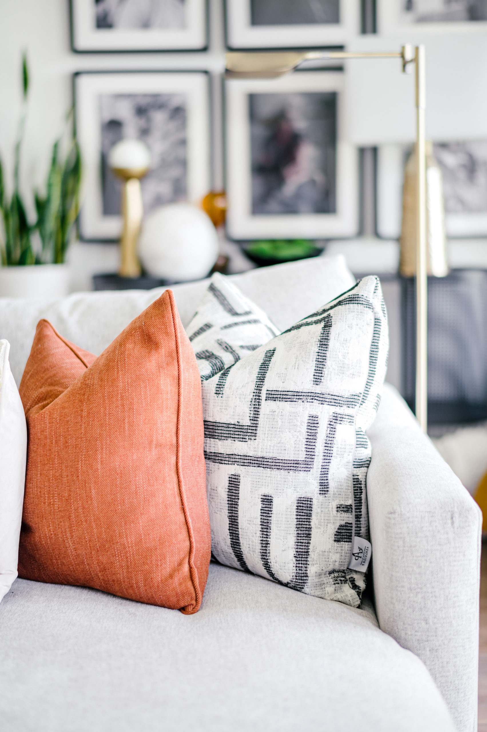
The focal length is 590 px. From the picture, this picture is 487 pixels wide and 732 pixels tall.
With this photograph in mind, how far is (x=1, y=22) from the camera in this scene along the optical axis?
2.34m

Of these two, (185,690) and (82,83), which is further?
(82,83)

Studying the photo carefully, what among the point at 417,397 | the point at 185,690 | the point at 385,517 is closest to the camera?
the point at 185,690

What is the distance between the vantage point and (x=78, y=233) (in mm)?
2426

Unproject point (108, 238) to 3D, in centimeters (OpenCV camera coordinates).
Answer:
(-56, -53, 243)

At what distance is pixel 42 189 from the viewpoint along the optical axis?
2422 millimetres

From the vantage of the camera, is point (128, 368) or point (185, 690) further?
point (128, 368)

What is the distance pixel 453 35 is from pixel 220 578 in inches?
77.1

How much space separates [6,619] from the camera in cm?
75

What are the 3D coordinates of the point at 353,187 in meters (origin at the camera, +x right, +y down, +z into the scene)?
(0.45, -0.72, 2.38)

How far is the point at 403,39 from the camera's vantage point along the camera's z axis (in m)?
2.18

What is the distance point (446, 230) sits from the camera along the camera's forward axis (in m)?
2.27

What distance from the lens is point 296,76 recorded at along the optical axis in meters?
2.32

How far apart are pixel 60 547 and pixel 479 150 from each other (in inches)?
87.3

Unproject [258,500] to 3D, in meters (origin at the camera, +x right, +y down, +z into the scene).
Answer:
(0.02, 0.19, 0.81)

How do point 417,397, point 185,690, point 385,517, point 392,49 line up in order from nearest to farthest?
point 185,690, point 385,517, point 417,397, point 392,49

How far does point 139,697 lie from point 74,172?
2.10m

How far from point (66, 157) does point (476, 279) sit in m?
1.65

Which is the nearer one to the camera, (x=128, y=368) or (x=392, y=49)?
(x=128, y=368)

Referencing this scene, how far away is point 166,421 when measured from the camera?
778 mm

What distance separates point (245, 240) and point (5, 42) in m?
1.24

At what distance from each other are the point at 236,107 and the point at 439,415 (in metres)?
1.45

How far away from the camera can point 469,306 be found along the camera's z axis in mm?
2049
